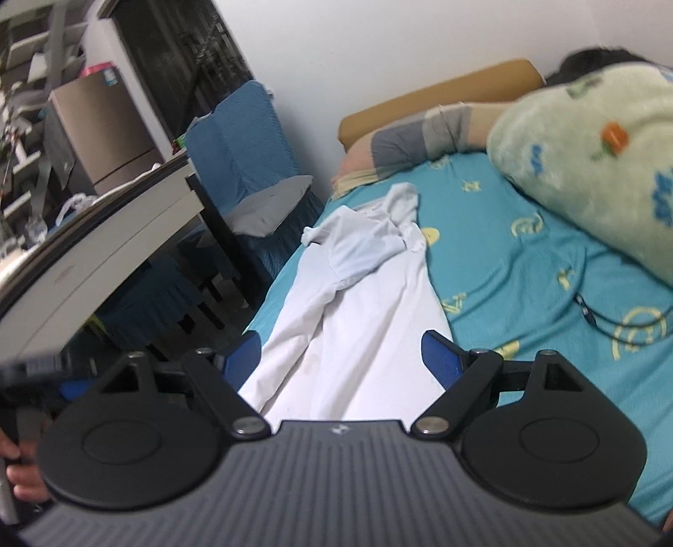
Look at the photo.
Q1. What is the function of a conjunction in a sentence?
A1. A conjunction joins words, phrases or clauses together.

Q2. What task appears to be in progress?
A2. A white garment appears to be being handled on a bed, possibly in order to fold it.

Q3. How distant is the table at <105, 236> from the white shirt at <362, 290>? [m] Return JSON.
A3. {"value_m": 0.665}

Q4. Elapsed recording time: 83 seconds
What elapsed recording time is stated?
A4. 83 seconds

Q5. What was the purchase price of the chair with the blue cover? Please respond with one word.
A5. Unknown

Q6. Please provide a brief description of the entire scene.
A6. The photograph shows a tilted view of a room in which a bed with teal bedding stands beside a wall, with pillows and a white garment lying on it. To the left are a table and a chair with a blue cover, and a black gripper occupies the foreground.

